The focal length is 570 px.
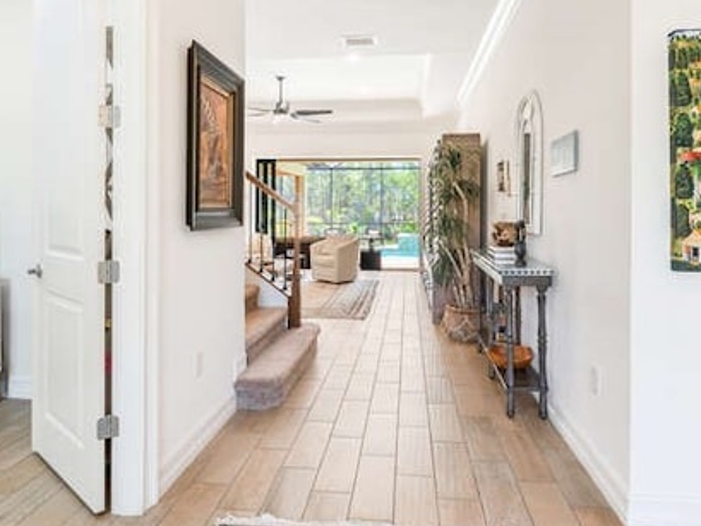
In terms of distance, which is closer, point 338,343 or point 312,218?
point 338,343

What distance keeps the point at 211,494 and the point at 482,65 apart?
515cm

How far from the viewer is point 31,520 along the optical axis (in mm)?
2182

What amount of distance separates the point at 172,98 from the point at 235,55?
106 centimetres

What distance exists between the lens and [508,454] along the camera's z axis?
287 cm

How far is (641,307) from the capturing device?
218 cm

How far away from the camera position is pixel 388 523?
2.21 metres

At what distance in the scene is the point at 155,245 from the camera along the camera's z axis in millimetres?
2232

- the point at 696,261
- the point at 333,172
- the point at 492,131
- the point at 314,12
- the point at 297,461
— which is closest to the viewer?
the point at 696,261

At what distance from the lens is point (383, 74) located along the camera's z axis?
7734 millimetres

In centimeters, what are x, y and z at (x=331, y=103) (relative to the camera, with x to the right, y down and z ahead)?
(-34, -281, 980)

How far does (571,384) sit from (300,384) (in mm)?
1732

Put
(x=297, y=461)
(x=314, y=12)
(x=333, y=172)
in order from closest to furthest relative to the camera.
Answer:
(x=297, y=461)
(x=314, y=12)
(x=333, y=172)

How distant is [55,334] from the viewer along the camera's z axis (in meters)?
2.45

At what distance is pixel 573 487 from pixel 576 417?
0.46 m

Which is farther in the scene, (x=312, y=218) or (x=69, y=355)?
(x=312, y=218)

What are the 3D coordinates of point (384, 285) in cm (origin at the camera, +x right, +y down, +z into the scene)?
(55, 34, 957)

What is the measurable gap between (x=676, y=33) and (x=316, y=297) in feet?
20.7

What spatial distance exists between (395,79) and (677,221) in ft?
21.3

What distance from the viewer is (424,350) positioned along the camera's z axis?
5.00m

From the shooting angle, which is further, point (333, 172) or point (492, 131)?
point (333, 172)

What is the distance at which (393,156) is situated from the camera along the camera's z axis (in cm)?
1072

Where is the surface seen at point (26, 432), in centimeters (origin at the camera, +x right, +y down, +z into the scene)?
(-172, 89, 302)
